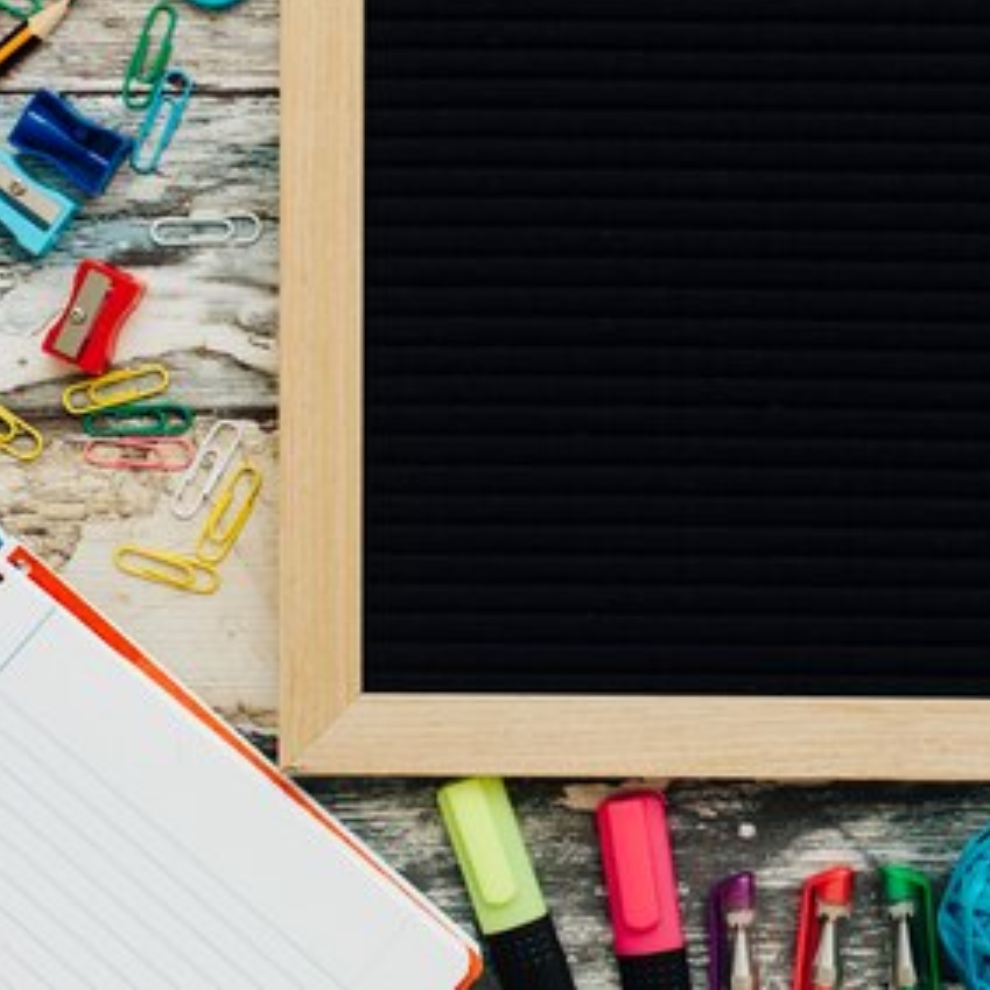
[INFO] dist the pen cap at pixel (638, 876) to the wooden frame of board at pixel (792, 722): 60 mm.
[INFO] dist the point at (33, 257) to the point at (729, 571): 214 mm.
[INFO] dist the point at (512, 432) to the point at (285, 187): 91 mm.
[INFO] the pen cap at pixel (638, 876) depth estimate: 817 mm.
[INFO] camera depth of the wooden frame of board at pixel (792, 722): 815 mm.
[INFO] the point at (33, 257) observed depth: 836 mm.
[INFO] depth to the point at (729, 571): 817 mm.
